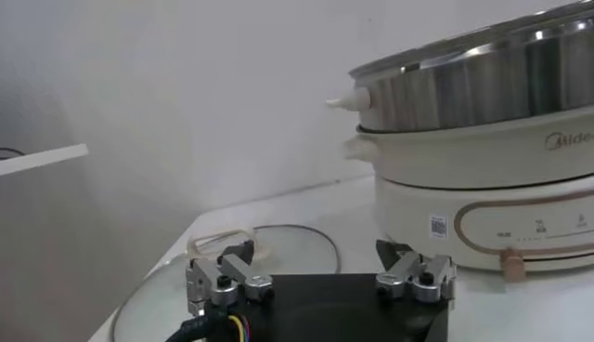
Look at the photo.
Q: How far off is the surface at (43,139) from the surface at (430,124) (mm)?
A: approximately 818 mm
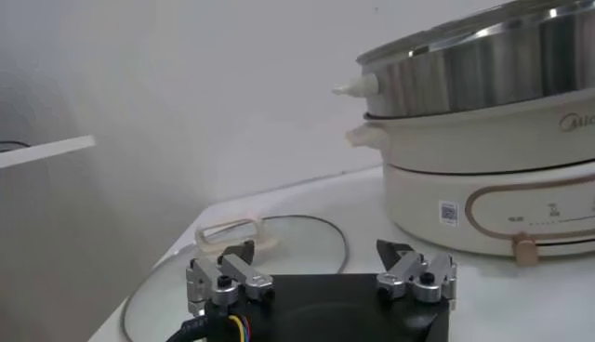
Q: How far off is the surface at (499,81) from the surface at (48,14) (mm)?
A: approximately 821 mm
